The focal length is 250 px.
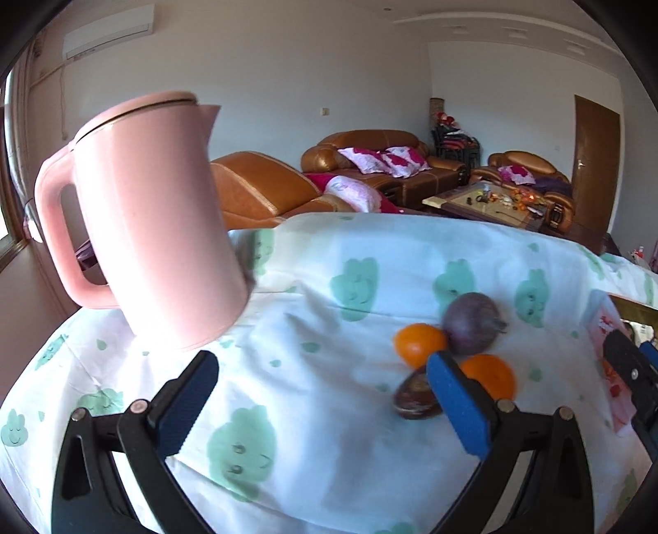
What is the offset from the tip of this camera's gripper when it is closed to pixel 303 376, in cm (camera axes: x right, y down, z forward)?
(-1.2, 3.3, 3.9)

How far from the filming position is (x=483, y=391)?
70 millimetres

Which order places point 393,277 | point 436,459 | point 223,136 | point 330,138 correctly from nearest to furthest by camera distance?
1. point 436,459
2. point 393,277
3. point 223,136
4. point 330,138

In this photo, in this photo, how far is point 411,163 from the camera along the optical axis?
2.447 metres

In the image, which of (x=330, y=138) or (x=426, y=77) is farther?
(x=426, y=77)

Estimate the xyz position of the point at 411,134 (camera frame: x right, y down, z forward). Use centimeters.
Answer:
(127.8, -208.9, 297.7)

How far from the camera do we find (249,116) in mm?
1852

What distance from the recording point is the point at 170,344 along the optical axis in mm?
197

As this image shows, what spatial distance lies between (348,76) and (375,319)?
3193 mm

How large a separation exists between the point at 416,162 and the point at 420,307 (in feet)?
9.466

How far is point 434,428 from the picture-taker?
130mm

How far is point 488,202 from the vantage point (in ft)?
4.790

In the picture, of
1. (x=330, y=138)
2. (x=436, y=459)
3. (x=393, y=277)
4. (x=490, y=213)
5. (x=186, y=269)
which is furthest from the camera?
(x=330, y=138)

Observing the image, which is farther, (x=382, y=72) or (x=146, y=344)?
(x=382, y=72)

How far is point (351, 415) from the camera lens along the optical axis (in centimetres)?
14.3

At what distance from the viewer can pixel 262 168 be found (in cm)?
103.3

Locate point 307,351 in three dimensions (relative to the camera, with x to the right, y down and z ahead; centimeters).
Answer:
(-1.1, 5.4, 18.8)

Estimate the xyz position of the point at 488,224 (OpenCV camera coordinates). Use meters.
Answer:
(0.181, -0.062, 0.225)

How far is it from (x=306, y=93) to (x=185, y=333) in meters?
2.721

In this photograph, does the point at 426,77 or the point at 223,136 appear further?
the point at 426,77

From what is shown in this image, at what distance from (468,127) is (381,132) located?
76.70 inches

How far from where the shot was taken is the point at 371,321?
8.69 inches

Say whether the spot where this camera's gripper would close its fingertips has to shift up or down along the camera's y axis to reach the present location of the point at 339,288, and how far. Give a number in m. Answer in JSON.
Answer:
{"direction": "up", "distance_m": 0.027}

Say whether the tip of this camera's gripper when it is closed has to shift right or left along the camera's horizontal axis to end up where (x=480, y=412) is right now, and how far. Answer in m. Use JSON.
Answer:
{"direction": "right", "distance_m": 0.050}

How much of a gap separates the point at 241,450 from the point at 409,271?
0.201m

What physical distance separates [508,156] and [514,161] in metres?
0.129

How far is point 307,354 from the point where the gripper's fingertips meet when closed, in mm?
60
